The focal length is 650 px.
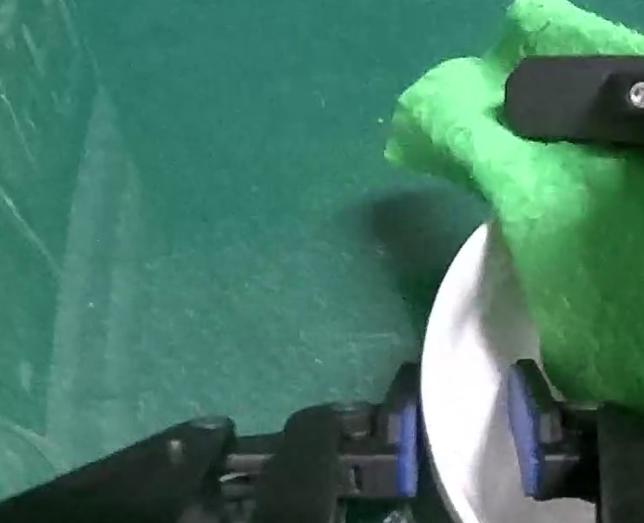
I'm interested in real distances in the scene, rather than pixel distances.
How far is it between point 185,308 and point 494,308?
0.095 meters

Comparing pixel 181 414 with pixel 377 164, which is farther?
pixel 377 164

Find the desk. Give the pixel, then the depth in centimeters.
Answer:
(155, 75), 23.9 centimeters

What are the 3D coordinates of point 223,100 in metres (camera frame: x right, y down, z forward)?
(-0.037, -0.058, 0.230)

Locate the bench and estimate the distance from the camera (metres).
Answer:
(199,57), 0.242 metres

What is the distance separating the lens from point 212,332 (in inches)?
7.35

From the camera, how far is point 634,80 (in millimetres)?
103

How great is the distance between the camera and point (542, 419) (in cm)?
10.1

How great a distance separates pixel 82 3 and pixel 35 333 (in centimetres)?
15.8

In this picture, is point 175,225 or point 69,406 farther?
point 175,225

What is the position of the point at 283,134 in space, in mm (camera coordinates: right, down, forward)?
(-14, -44, 221)

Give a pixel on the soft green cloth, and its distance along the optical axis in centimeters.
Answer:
(633, 265), 10.8 centimeters

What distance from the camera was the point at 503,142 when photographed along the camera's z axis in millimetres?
136

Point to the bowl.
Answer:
(468, 404)

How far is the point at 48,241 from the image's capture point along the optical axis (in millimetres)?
205

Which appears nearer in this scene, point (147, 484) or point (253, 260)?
point (147, 484)

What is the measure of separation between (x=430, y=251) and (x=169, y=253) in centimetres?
8.2

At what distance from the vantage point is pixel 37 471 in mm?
168

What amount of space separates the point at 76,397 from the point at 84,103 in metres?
0.115

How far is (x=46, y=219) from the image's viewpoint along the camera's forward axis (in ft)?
0.687

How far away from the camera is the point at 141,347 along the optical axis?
0.186 metres
